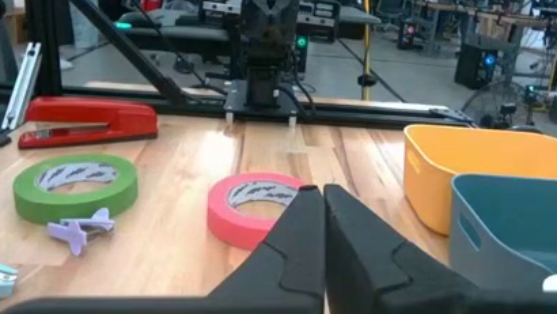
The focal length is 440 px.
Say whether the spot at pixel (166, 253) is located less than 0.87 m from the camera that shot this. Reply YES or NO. YES
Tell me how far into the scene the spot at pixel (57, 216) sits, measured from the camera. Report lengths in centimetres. 42.1 cm
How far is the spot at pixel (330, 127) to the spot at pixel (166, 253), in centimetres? 43.1 cm
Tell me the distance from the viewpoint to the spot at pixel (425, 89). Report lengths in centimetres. 471.1 cm
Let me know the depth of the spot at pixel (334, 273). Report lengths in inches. 3.4 in
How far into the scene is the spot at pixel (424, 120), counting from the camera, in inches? 31.7 in
